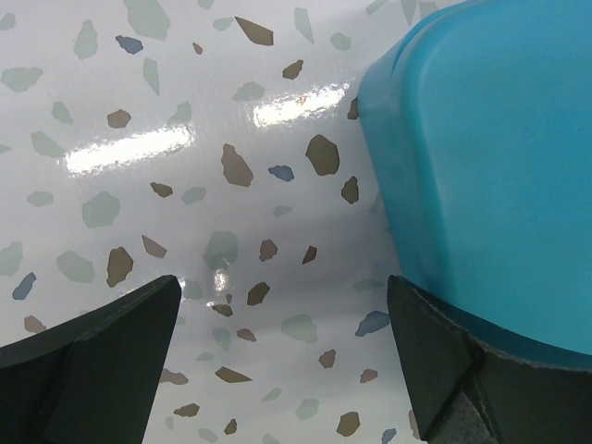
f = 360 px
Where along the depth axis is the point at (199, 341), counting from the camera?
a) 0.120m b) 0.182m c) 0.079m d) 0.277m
b) 0.182m
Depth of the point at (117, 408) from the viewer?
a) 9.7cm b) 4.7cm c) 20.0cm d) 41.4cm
a) 9.7cm
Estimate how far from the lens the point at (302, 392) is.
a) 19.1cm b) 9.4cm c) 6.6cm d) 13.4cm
a) 19.1cm
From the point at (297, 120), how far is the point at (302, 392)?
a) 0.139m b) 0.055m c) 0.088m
a) 0.139m
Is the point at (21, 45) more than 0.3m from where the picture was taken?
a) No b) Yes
a) No
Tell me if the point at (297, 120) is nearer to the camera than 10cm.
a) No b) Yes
a) No
